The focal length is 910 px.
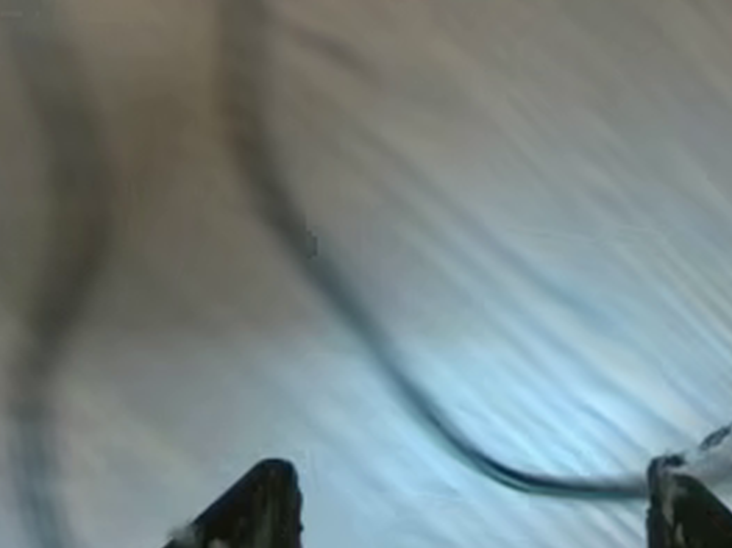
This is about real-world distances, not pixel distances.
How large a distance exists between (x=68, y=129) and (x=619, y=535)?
0.208 meters

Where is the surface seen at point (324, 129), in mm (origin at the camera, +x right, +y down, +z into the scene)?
(-12, -44, 273)

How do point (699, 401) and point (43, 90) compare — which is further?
point (699, 401)

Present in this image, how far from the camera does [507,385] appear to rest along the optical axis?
0.925 feet

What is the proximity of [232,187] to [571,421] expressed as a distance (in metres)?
0.127

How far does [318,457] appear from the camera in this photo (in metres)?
0.279

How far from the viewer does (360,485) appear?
0.280m

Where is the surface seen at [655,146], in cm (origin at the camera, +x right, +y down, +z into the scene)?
(9.4, -4.1, 28.1)

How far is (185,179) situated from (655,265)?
14.8cm

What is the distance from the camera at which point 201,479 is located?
10.93 inches

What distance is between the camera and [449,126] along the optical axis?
10.86 inches

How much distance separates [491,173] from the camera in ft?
0.912

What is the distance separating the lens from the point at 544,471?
0.285m

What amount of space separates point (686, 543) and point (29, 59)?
23.9 cm

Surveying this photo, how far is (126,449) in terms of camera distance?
0.276 m

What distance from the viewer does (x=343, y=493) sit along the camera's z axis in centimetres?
28.0

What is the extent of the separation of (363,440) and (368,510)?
0.069ft

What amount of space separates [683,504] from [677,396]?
0.706 ft

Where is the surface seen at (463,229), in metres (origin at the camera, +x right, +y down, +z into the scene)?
(0.031, -0.014, 0.278)
